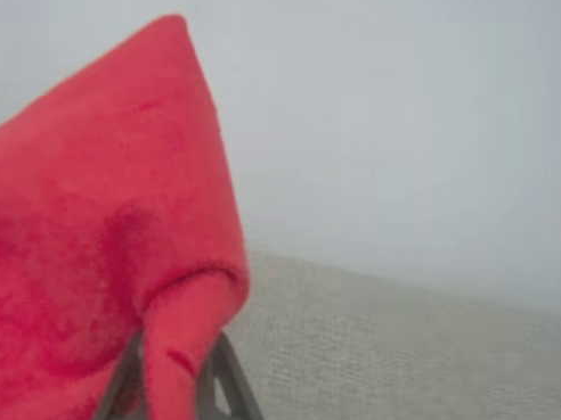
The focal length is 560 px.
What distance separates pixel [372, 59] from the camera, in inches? 16.0
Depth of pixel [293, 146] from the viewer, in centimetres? 43.4
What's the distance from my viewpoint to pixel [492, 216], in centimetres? 43.7
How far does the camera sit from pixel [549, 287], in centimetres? 45.3
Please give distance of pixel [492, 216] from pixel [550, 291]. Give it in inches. 3.2
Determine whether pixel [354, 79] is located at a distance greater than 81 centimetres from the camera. no
